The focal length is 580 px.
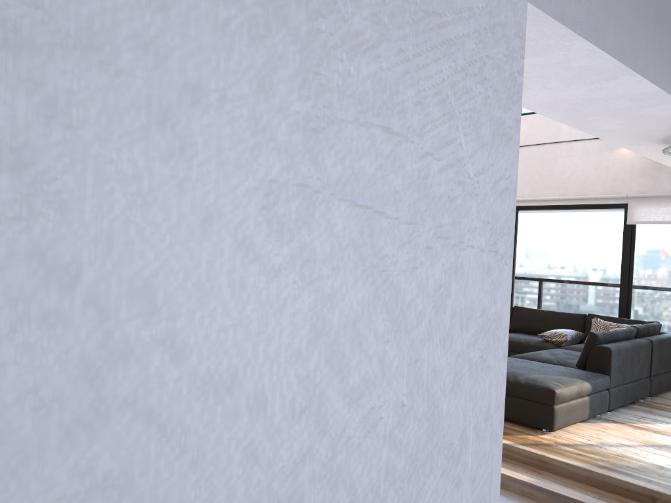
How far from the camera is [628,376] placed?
5280 millimetres

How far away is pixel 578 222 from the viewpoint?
7.55m

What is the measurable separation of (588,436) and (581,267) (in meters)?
3.62

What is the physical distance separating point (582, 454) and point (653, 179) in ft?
13.8

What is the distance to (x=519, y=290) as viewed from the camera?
8.14 meters

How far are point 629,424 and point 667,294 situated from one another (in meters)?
2.68

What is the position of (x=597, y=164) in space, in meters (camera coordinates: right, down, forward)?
(3.30, -1.21, 7.30)

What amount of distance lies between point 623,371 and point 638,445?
113cm

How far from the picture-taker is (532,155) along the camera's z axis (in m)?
7.96

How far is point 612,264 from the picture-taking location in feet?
23.7

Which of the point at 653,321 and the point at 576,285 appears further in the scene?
the point at 576,285

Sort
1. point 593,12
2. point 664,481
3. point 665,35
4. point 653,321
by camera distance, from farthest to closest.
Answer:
point 653,321, point 664,481, point 665,35, point 593,12

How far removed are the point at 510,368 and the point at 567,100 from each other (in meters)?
2.74

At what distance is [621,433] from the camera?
4476 mm

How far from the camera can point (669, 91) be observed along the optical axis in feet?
8.33

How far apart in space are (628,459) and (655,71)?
8.68ft

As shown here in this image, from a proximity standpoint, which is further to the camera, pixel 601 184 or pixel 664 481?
pixel 601 184

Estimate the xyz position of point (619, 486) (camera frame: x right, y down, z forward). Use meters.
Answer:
(1.72, 1.37, 3.51)

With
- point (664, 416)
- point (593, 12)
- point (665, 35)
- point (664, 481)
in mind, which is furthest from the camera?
point (664, 416)

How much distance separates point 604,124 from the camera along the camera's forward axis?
3.16 meters

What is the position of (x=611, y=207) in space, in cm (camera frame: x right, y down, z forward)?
(343, -65, 723)

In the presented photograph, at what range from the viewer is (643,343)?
5.52 meters

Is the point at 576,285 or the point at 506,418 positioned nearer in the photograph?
the point at 506,418
